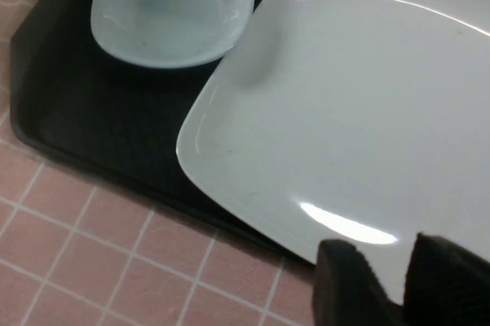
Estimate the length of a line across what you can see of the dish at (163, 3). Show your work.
Physical size ≈ 12.9 cm
Endpoints: (92, 3), (253, 3)
Size in the image = 253 − 92 = 161 px
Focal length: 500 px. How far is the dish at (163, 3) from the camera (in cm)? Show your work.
Distance = focal length × physical size ÷ size in the image = 500 × 12.9 ÷ 161 = 40.1 cm
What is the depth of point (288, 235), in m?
0.329
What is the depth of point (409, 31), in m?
0.381
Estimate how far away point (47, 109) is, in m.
0.398
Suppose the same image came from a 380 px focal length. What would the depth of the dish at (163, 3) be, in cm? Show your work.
Distance = focal length × physical size ÷ size in the image = 380 × 12.9 ÷ 161 = 30.4 cm
